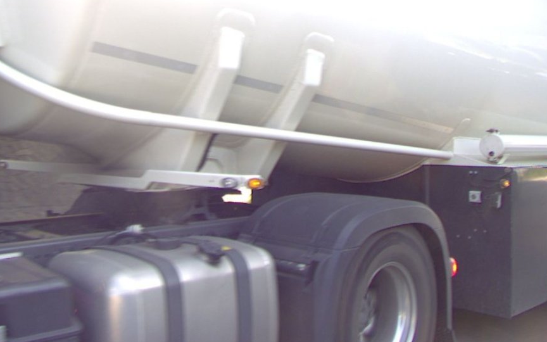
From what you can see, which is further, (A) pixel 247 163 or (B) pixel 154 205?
(B) pixel 154 205

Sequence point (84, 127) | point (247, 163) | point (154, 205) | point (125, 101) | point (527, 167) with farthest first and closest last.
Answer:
point (527, 167)
point (154, 205)
point (247, 163)
point (84, 127)
point (125, 101)

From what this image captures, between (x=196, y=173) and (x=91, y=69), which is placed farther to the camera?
(x=196, y=173)

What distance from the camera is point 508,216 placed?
16.4 feet

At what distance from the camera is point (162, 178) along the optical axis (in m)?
3.76

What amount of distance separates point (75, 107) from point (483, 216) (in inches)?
128

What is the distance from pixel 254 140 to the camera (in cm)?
396

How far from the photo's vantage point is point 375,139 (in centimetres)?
425

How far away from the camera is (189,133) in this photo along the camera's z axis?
10.1 ft

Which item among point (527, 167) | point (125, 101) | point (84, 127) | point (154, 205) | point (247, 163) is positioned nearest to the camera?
point (125, 101)

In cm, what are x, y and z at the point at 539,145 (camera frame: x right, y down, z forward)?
(200, -20, 519)

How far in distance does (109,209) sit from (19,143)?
308 cm

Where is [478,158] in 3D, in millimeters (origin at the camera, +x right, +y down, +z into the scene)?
(1549, -107, 5159)

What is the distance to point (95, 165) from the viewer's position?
4.26 metres

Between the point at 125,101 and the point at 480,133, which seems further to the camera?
the point at 480,133

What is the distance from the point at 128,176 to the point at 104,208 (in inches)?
43.1

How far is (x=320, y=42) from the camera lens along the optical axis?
3.58 metres

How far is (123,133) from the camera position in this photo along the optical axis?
3.38 metres

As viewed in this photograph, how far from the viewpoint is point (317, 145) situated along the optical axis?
4.03 metres

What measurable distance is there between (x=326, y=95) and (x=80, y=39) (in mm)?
1515

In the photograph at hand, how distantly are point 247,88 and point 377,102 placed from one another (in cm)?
104

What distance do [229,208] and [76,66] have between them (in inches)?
84.3

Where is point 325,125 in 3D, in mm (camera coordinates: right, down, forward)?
(304, -274, 3937)
